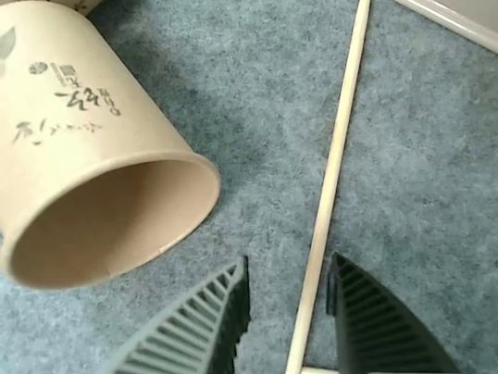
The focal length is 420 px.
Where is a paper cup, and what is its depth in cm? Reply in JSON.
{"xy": [104, 186], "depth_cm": 15.5}
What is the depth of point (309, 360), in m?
0.149
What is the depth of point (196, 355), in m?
0.083
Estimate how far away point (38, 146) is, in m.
0.107
